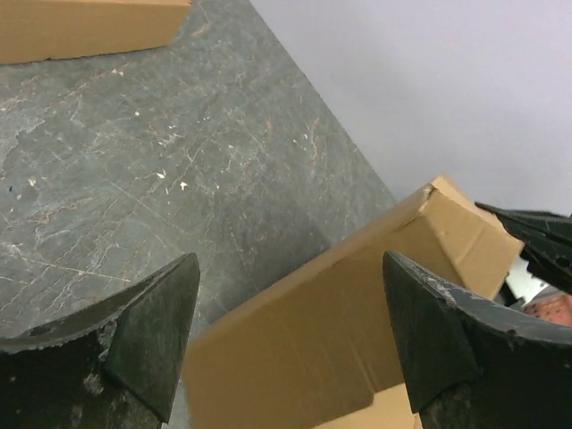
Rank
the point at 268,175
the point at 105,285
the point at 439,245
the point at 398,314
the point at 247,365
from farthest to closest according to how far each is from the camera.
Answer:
1. the point at 268,175
2. the point at 105,285
3. the point at 247,365
4. the point at 439,245
5. the point at 398,314

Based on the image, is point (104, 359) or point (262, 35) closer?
point (104, 359)

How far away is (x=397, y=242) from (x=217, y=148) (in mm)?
310

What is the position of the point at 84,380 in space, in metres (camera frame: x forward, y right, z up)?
(0.067, -0.040, -0.032)

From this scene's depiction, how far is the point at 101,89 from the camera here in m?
0.342

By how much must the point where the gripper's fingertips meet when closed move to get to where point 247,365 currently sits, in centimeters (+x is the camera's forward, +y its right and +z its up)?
(7.0, -2.6, -7.6)

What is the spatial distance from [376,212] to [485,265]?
0.528 metres

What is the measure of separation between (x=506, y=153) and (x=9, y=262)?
31.83 inches

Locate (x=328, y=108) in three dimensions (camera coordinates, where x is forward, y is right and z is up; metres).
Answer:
(0.808, 0.086, 0.244)

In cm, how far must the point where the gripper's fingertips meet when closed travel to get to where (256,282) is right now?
23.1

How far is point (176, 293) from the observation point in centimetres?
12.0

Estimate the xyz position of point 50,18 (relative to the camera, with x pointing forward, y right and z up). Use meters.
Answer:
(0.280, -0.195, 0.159)

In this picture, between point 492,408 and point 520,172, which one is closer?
point 492,408

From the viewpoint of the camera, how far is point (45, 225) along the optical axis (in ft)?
0.815

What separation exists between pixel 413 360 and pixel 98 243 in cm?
24.9

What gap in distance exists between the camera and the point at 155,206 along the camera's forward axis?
0.325 meters

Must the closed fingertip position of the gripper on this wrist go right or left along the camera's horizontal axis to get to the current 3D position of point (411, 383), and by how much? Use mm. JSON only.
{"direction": "right", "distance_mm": 41}

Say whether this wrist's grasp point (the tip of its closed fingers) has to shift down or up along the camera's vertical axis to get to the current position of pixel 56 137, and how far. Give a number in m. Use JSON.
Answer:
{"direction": "up", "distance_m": 0.083}

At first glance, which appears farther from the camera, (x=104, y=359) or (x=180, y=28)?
(x=180, y=28)

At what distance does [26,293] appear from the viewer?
0.729ft

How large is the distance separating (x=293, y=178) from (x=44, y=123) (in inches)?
12.49

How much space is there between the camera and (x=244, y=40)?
0.628m

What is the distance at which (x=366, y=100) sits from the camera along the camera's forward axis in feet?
2.524

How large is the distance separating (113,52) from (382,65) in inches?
21.33

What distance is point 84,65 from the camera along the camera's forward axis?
341 mm

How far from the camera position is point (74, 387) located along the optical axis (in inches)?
2.55

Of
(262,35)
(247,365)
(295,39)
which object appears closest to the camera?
(247,365)
